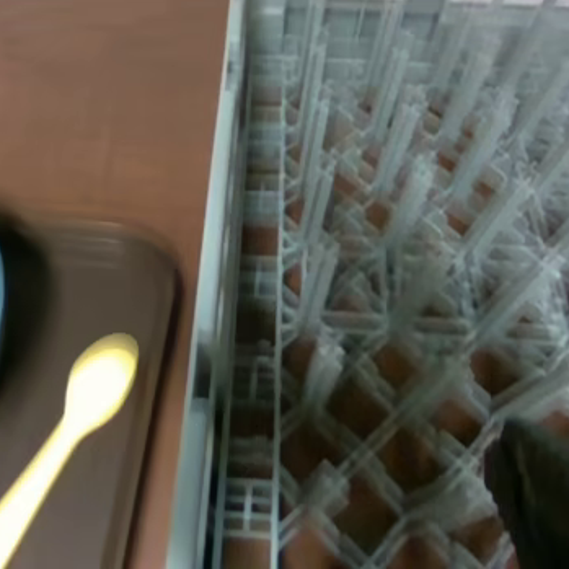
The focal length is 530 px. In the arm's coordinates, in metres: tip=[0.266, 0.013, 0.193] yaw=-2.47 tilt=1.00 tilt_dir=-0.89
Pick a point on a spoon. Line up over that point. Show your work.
Spoon: at (105, 366)
Spot straight below the gripper: (231, 560)
Error right in the image ≈ -0.074 m
Error up in the image ≈ 0.101 m
Image right, in the arm's axes = (cos(yaw), sin(yaw)) = (cos(-2.47), sin(-2.47)) = (-0.783, -0.622)
Image up, in the arm's axes = (-sin(yaw), cos(yaw)) = (0.622, -0.783)
Move = error right × image right + error up × image up = -0.074 × (-0.783, -0.622) + 0.101 × (0.622, -0.783) = (0.121, -0.033) m
New position = tip + move = (0.266, 0.013) + (0.121, -0.033) = (0.387, -0.020) m
Distance to move = √(0.121² + (-0.033)²) = 0.125 m
Lined up before the move (within 0.02 m)? 0.125 ≥ 0.02, so no
